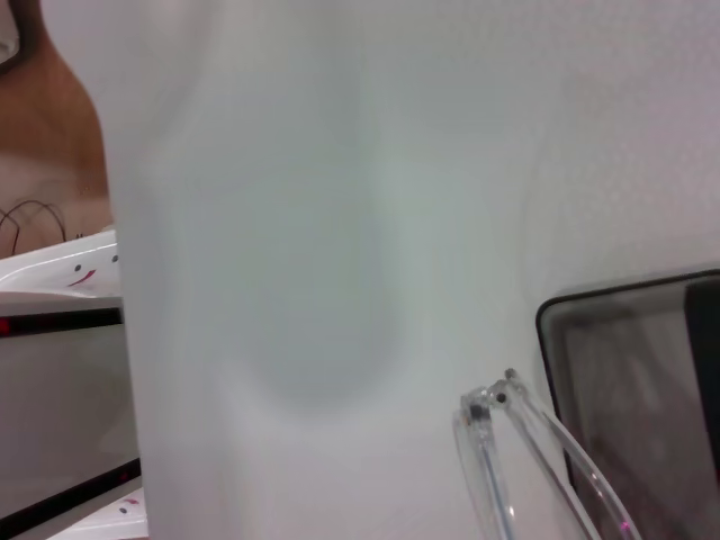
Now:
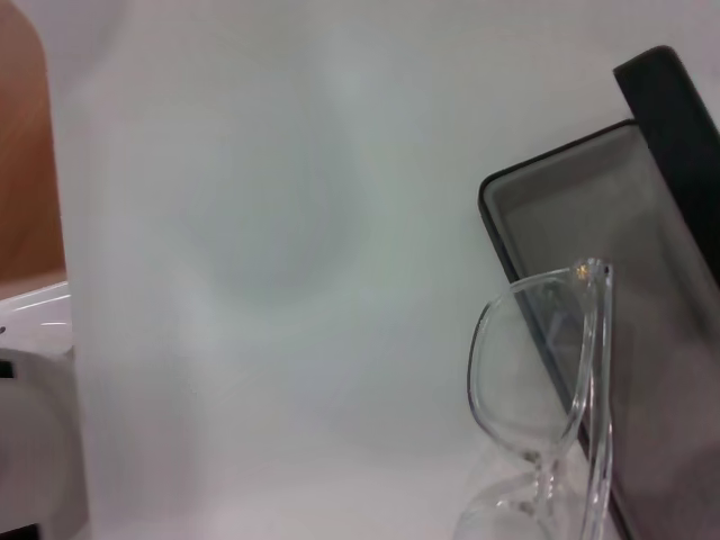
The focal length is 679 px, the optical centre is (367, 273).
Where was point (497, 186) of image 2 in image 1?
[557, 312]
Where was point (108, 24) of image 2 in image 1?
[168, 92]
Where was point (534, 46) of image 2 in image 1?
[620, 152]
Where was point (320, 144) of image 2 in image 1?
[374, 245]
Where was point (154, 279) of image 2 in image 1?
[211, 368]
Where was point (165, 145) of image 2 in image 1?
[223, 231]
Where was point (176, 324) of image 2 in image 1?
[230, 415]
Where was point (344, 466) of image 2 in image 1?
out of view
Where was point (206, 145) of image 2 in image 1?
[261, 235]
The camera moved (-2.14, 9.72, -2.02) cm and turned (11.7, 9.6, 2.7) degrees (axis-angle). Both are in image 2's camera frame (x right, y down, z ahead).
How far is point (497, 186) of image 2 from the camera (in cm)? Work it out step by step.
In image 1: (557, 312)
Lens distortion: small
Without the rotation = (557, 312) rotated by (-11.7, -9.6, -2.7) degrees = (447, 445)
Parallax in y = 445 - 186 = 259 px
Pixels from centre = 445 - 273 = 172 px
Depth = (focal length * move down - pixels from centre * move ahead) / parallax = (679 * 9.72 - 172 * (-2.02)) / 259 = (6599.88 - (-347.44)) / 259 = 6947.32 / 259 = 26.8 cm
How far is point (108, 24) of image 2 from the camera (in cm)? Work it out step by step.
In image 1: (168, 92)
Lens distortion: small
Without the rotation = (168, 92) rotated by (-11.7, -9.6, -2.7) degrees = (40, 240)
Parallax in y = 240 - 24 = 216 px
Pixels from centre = 240 - 273 = -33 px
Depth = (focal length * move down - pixels from centre * move ahead) / parallax = (679 * 9.72 - (-33) * (-2.02)) / 216 = (6599.88 - 66.66) / 216 = 6533.22 / 216 = 30.2 cm
